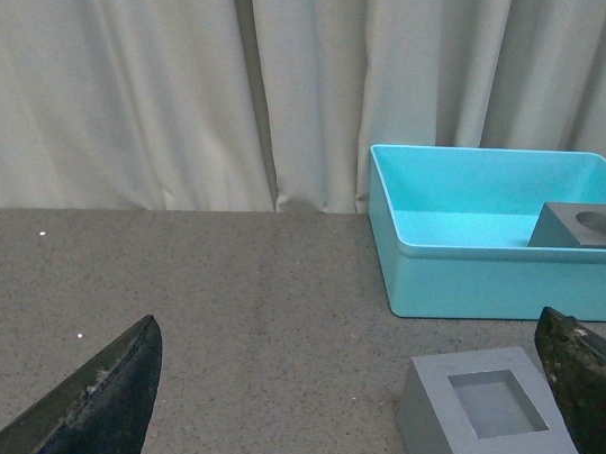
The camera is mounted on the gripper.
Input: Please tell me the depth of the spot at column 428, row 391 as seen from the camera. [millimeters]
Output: It's roughly 306 mm from the lens.
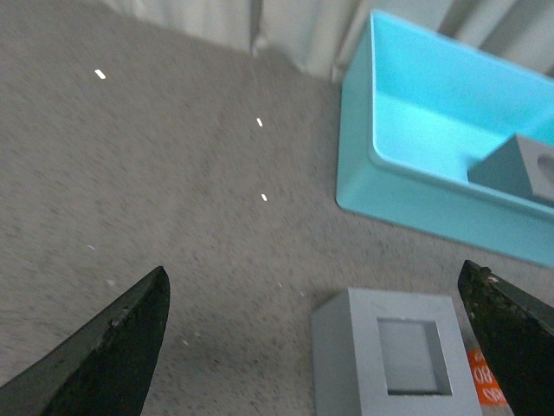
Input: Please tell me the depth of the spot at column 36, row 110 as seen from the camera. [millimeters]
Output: It's roughly 344 mm from the lens.
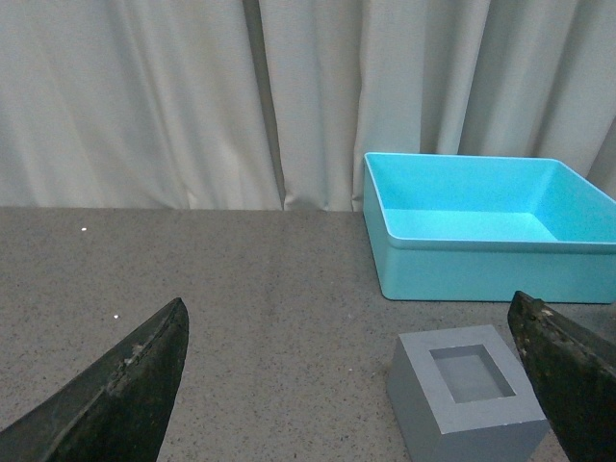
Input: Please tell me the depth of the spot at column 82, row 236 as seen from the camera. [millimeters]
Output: It's roughly 581 mm from the lens.
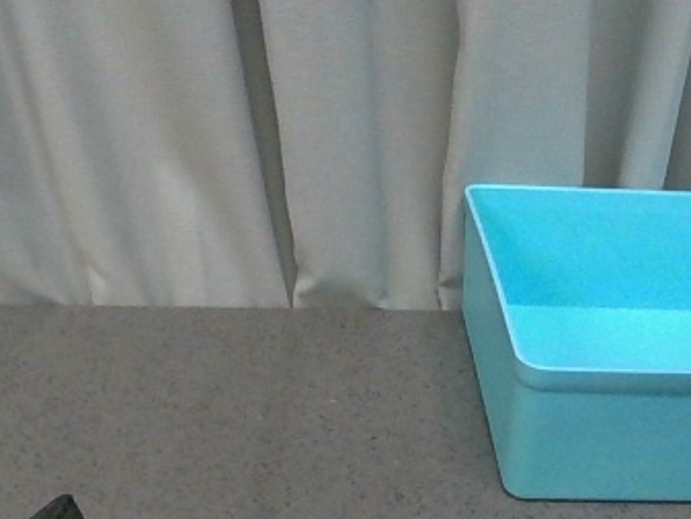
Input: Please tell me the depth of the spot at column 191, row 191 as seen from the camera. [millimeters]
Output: It's roughly 621 mm from the lens.
